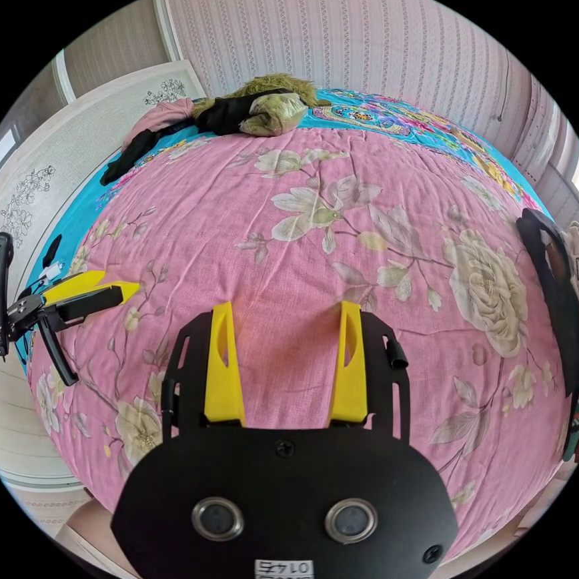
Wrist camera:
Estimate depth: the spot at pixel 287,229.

21.3 cm

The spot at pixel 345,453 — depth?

3.9 cm

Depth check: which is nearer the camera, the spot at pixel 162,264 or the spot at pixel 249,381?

the spot at pixel 249,381

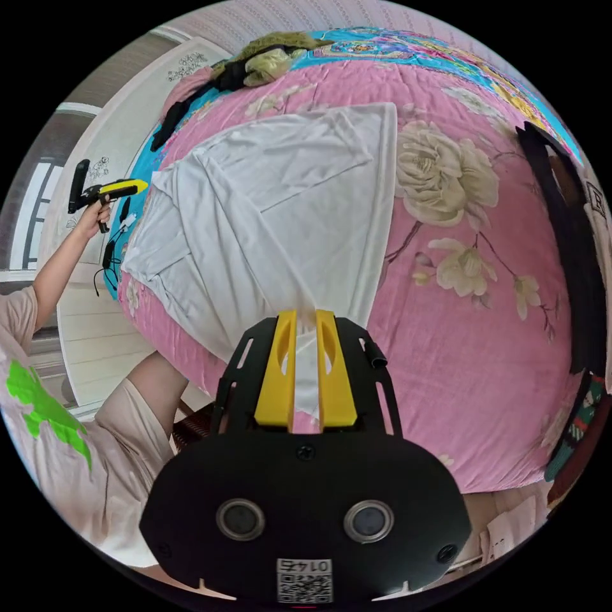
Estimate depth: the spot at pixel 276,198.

22.1 cm

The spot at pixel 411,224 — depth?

16.3 cm

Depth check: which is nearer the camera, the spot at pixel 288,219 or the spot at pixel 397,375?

the spot at pixel 397,375

